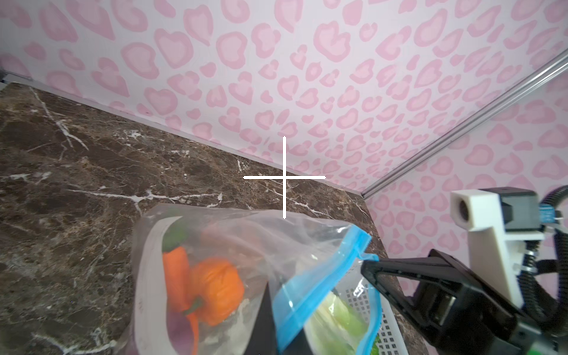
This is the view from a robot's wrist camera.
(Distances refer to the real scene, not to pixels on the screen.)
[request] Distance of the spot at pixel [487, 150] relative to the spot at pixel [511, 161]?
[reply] The estimated distance from the spot at pixel [487, 150] to the spot at pixel [511, 161] is 6.5 centimeters.
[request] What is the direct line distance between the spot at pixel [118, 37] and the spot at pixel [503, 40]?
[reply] The distance of the spot at pixel [118, 37] from the spot at pixel [503, 40] is about 92.1 centimeters.
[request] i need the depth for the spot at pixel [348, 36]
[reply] Relative to the camera, the spot at pixel [348, 36] sits at a depth of 45.9 centimeters.
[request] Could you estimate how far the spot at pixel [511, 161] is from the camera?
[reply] The camera is separated from the spot at pixel [511, 161] by 60.9 centimeters.
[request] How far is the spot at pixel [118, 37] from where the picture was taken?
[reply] From where the picture was taken, the spot at pixel [118, 37] is about 39.6 centimeters away.
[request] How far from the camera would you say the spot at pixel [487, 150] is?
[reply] The camera is separated from the spot at pixel [487, 150] by 65.7 centimeters.
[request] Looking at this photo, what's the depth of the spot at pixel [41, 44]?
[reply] The photo places the spot at pixel [41, 44] at a depth of 38.5 centimeters.
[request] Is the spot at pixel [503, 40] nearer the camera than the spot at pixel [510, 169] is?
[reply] yes
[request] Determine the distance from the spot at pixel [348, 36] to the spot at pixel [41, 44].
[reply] distance from the spot at pixel [348, 36] to the spot at pixel [41, 44] is roughly 63.1 centimeters
